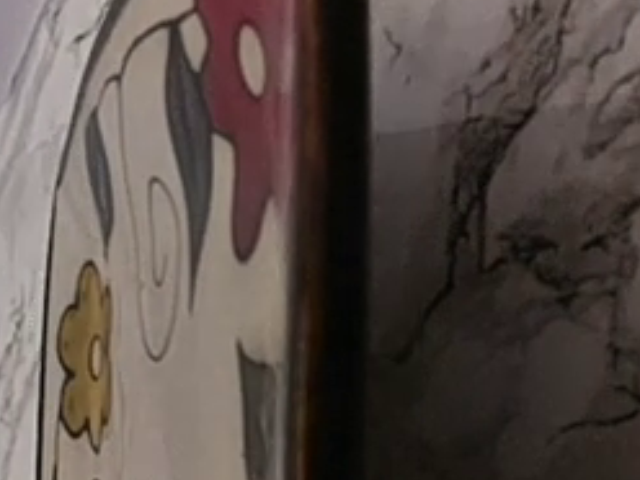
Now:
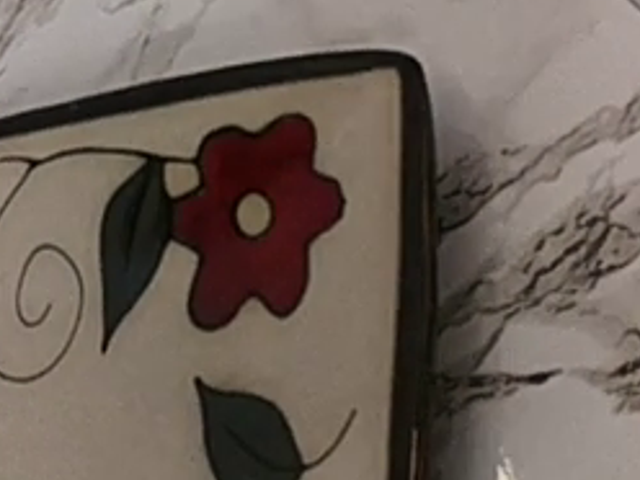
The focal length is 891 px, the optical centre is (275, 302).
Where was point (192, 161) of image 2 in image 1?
moved
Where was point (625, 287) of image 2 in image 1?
out of view
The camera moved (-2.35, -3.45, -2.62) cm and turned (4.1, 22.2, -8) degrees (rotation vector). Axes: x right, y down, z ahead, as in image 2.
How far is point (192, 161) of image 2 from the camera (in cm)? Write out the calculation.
Match in image 1: it moved, so can't triangulate
Estimated depth ~ 18.2 cm
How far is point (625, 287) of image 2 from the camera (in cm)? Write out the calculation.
Match in image 1: out of view, so can't triangulate
Estimated depth ~ 14.9 cm
